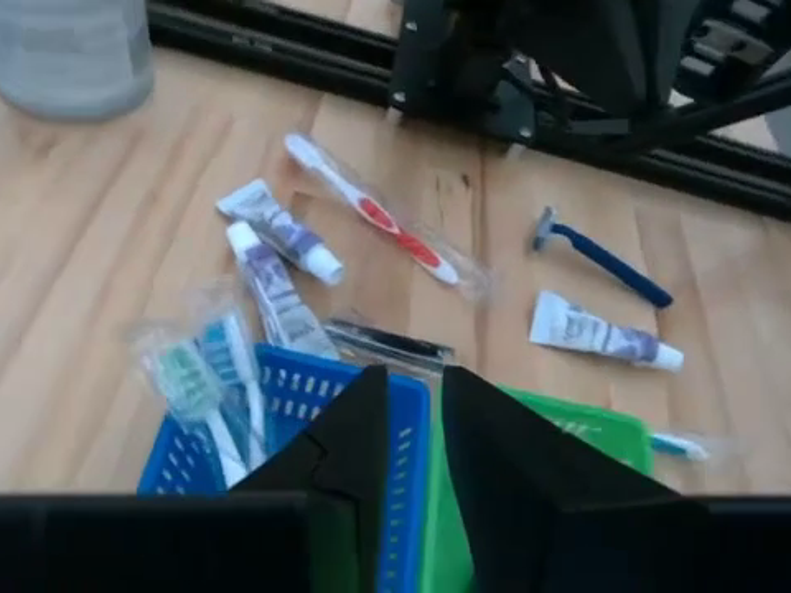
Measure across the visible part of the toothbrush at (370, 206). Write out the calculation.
Real size ≈ 15.9 cm
Endpoints: (285, 136), (459, 280)
Apparent size = sqrt((459 - 285)^2 + (280 - 136)^2) = 226 px
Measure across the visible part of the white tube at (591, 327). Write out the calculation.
Real size ≈ 9.0 cm
Endpoints: (534, 315), (668, 344)
Apparent size = sqrt((668 - 534)^2 + (344 - 315)^2) = 137 px
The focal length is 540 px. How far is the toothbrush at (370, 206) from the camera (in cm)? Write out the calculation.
Distance = focal length * real size / apparent size = 540 * 15.9 / 226 = 38.0 cm
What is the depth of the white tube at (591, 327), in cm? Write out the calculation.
Distance = focal length * real size / apparent size = 540 * 9.0 / 137 = 35.5 cm
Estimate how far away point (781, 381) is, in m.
0.386
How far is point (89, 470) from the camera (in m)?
0.255
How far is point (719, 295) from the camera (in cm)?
41.8
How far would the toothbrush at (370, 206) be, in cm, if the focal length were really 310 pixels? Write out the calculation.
Distance = focal length * real size / apparent size = 310 * 15.9 / 226 = 21.8 cm
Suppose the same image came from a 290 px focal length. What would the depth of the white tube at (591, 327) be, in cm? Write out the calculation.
Distance = focal length * real size / apparent size = 290 * 9.0 / 137 = 19.1 cm
